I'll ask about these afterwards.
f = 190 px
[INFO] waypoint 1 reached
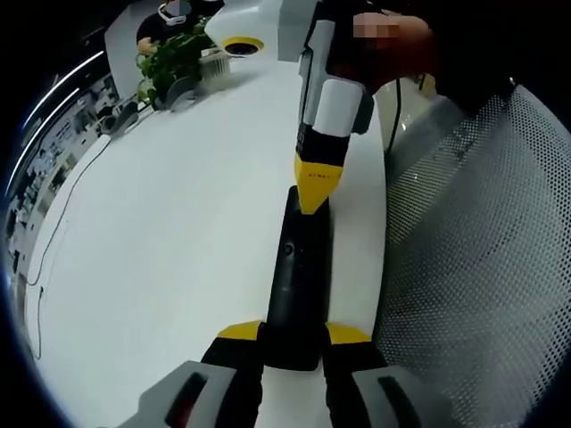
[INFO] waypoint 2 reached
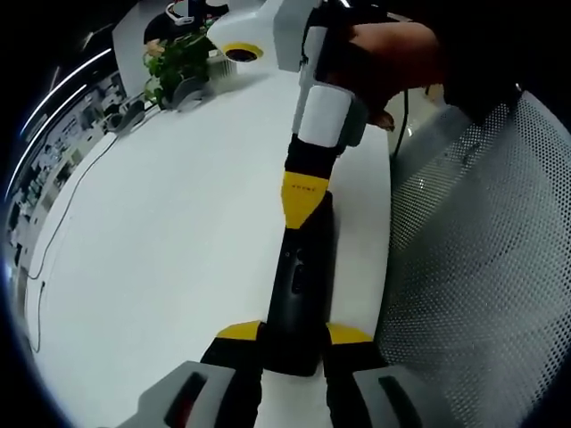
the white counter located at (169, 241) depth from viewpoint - 6 in.
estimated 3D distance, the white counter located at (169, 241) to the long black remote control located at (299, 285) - 5 in.
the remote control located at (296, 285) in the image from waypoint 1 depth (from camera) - 5 in.
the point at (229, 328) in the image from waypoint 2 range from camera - 4 in.
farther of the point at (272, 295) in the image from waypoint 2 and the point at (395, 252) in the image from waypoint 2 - The point at (395, 252) in the image from waypoint 2.
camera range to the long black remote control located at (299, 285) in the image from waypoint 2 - 5 in.
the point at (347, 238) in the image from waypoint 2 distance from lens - 6 in.
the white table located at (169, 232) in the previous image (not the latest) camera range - 6 in.
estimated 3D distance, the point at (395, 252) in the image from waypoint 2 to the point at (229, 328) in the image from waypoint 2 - 6 in.
